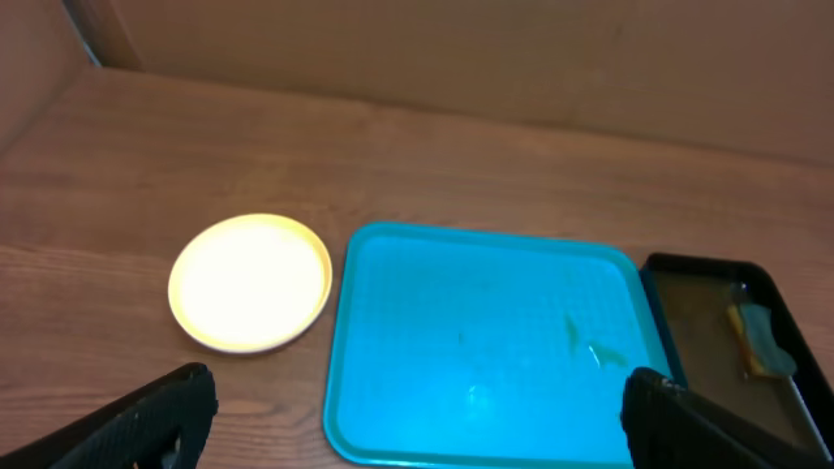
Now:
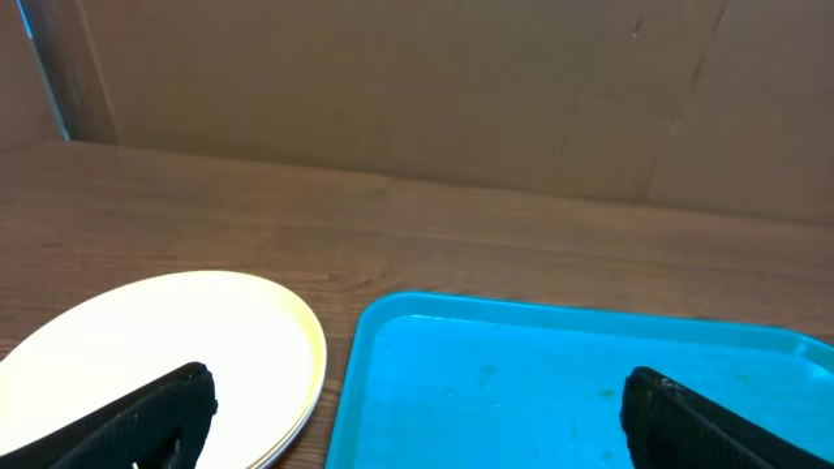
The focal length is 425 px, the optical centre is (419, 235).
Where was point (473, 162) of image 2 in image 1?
[437, 94]
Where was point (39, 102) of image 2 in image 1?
[68, 33]
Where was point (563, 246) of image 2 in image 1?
[492, 177]
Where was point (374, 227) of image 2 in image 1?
[357, 161]
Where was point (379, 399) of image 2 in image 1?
[361, 291]
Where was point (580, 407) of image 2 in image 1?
[469, 295]
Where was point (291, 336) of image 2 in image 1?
[310, 255]
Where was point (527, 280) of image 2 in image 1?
[459, 208]
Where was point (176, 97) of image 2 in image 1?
[187, 33]
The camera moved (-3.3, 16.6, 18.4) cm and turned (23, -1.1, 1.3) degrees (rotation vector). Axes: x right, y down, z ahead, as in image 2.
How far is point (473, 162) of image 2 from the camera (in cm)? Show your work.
In image 1: (437, 94)
Lens distortion: small
Corrected for the turn = (437, 94) rotated by (-23, 1.1, -1.3) degrees = (443, 269)
Disparity in y = 269 - 162 = 107 px
Pixels from centre = 269 - 235 = 34 px
Depth = (focal length * move down - pixels from centre * move ahead) / disparity = (425 * 16.6 - 34 * 18.4) / 107 = (7055 - 625.6) / 107 = 6429.4 / 107 = 60.1 cm
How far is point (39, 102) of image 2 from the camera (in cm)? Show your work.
In image 1: (68, 33)
Lens distortion: small
Corrected for the turn = (68, 33) rotated by (-23, 1.1, -1.3) degrees = (111, 225)
Disparity in y = 225 - 102 = 123 px
Pixels from centre = 225 - 235 = -10 px
Depth = (focal length * move down - pixels from centre * move ahead) / disparity = (425 * 16.6 - (-10) * 18.4) / 123 = (7055 - (-184)) / 123 = 7239 / 123 = 58.9 cm
